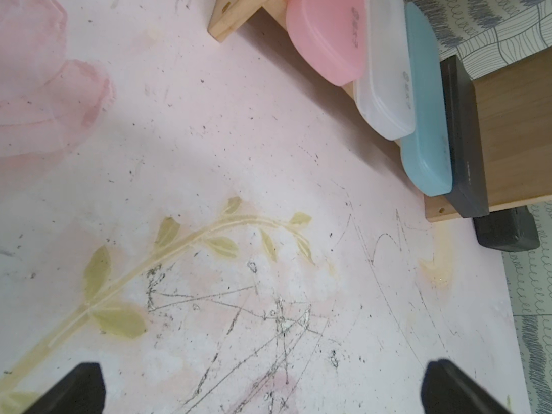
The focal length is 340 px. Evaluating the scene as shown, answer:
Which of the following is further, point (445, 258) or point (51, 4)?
point (445, 258)

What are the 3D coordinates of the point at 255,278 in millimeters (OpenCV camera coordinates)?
(-16, 48, 251)

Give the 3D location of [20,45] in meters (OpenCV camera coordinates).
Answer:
(-0.135, -0.080, 0.170)

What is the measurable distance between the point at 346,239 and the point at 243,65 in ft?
0.60

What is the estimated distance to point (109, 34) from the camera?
8.14 inches

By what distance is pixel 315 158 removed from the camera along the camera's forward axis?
13.26 inches

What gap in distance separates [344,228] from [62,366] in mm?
256

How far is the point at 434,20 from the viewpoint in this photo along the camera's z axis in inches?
21.24

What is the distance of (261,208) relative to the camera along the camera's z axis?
271 millimetres

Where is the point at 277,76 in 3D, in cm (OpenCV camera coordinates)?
(0.1, -11.8, 32.1)

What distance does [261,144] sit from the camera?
0.29m

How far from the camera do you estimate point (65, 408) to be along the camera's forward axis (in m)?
0.08

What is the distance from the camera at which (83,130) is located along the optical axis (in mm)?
185

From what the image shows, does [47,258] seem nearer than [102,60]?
Yes

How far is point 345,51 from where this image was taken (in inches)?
9.66

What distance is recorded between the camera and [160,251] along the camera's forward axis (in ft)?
0.67

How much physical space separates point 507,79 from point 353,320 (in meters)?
0.41

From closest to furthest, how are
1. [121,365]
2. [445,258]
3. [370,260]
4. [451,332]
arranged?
[121,365] < [370,260] < [451,332] < [445,258]

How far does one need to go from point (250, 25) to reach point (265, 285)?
22.1 centimetres

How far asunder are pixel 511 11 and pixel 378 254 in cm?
43.1

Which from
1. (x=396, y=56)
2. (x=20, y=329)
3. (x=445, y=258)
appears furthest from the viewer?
(x=445, y=258)

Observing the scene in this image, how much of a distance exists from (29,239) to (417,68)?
0.37m
